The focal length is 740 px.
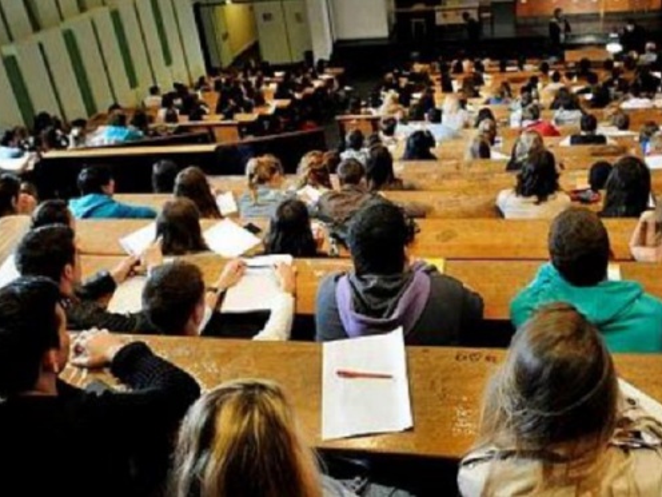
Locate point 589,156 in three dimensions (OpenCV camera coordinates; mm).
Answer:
(2025, -717, 5811)

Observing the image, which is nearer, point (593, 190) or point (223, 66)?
point (593, 190)

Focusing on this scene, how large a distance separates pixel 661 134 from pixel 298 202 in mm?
4225

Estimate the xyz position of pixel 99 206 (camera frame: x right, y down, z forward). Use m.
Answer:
(-1.28, -0.23, 4.06)

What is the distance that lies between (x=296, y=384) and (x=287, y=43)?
703 inches

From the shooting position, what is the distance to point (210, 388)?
1950 mm

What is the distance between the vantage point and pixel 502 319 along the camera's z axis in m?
2.45

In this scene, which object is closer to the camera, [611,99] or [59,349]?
[59,349]

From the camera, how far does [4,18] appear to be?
1015cm

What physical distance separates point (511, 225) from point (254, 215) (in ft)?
4.85

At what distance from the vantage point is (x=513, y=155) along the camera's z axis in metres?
5.49

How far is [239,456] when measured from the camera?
1.27 metres

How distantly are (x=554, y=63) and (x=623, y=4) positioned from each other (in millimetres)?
3641

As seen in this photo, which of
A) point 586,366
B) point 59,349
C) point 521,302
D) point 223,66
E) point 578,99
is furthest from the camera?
point 223,66

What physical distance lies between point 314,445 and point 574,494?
63cm

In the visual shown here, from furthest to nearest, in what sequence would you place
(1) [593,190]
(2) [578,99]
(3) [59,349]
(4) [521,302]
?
(2) [578,99], (1) [593,190], (4) [521,302], (3) [59,349]

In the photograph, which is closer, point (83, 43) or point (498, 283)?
point (498, 283)

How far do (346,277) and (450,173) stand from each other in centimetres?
319

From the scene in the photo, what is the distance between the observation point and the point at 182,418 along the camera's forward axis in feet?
5.54

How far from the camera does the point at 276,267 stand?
8.95 feet

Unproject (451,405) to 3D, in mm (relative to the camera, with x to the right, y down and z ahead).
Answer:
(288, 374, 1763)

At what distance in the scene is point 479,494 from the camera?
1.39 meters

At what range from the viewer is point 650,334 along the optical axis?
6.92 ft
